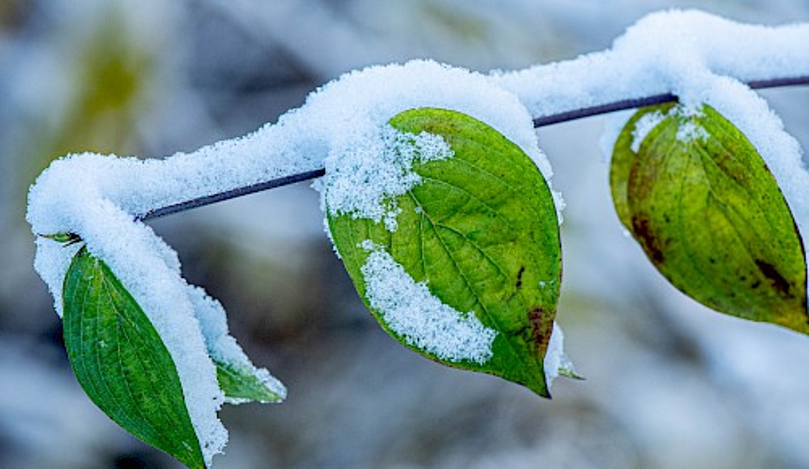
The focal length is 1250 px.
[request] Does a 50 millimetres opening suffice to grasp the green leaf at pixel (x=470, y=245) across its width?
[reply] Yes.
[request] What would the green leaf at pixel (x=470, y=245) measure tip to tip?
[reply] 54 millimetres.
[request] What depth would a depth sensor at the camera report for the green leaf at pixel (x=470, y=245)?
[reply] 220 millimetres.
